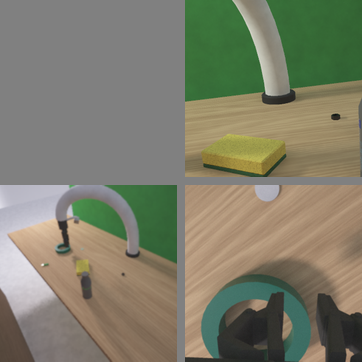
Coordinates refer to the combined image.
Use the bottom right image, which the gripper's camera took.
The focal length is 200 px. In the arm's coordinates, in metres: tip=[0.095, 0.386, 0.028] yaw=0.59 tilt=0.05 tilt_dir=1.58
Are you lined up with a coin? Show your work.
Coin: at (266, 192)
Spot straight below the gripper: (296, 283)
Gap right in the image ~ -0.031 m
Gap up in the image ~ 0.089 m
Image right, in the arm's axes = (cos(yaw), sin(yaw)) = (cos(0.59), sin(0.59)) = (0.831, 0.556)
Image up, in the arm's axes = (-sin(yaw), cos(yaw)) = (-0.556, 0.831)
Move = gap right * image right + gap up * image up = -0.031 * (0.831, 0.556) + 0.089 * (-0.556, 0.831) = (-0.075, 0.057) m
New position = tip + move = (0.095, 0.386) + (-0.075, 0.057) = (0.020, 0.443) m
Distance to move = sqrt((-0.075)**2 + 0.057**2) = 0.094 m
Lined up (within 0.02 m)? 0.094 >= 0.02, so no
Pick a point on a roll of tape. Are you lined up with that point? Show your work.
Roll of tape: at (261, 292)
Spot straight below the gripper: (296, 283)
Gap right in the image ~ -0.034 m
Gap up in the image ~ 0.000 m
Image right, in the arm's axes = (cos(yaw), sin(yaw)) = (cos(0.59), sin(0.59)) = (0.831, 0.556)
Image up, in the arm's axes = (-sin(yaw), cos(yaw)) = (-0.556, 0.831)
Move = gap right * image right + gap up * image up = -0.034 * (0.831, 0.556) + 0.000 * (-0.556, 0.831) = (-0.028, -0.019) m
New position = tip + move = (0.095, 0.386) + (-0.028, -0.019) = (0.067, 0.367) m
Distance to move = sqrt((-0.028)**2 + (-0.019)**2) = 0.034 m
Lined up (within 0.02 m)? 0.034 >= 0.02, so no
